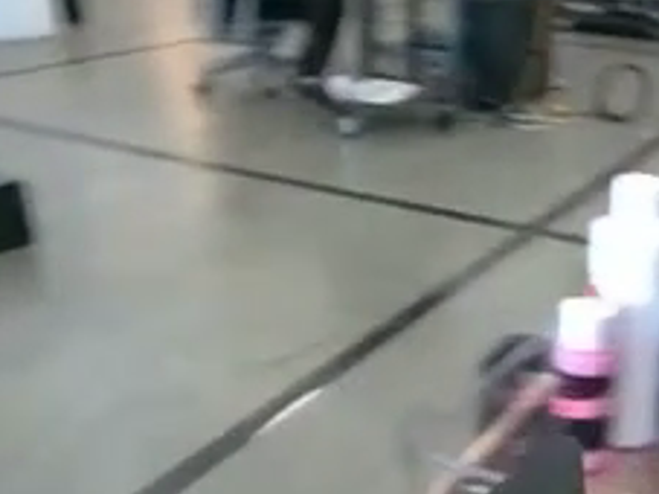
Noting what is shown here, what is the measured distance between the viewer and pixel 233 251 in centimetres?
323.8

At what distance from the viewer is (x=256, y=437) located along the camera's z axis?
7.155ft

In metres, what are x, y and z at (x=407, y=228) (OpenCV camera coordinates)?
(0.285, -0.066, 3.370)

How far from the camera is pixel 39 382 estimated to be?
249.5 cm

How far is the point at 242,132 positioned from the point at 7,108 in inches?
47.11

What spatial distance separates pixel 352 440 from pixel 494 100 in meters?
2.82

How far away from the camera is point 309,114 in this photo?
4.84m

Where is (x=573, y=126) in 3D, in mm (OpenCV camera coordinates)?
(1189, -595, 4526)

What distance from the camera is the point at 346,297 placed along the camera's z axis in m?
2.85

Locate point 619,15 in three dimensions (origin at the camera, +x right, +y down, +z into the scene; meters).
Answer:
(1.594, -1.285, 5.081)

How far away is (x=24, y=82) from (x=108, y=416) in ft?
11.45

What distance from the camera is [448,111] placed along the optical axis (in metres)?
4.73

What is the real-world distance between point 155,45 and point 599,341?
579.4 cm

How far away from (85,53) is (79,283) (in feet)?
10.54

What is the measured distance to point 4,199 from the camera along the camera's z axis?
3287 millimetres

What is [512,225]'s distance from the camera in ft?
10.96

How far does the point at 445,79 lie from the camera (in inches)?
181.34
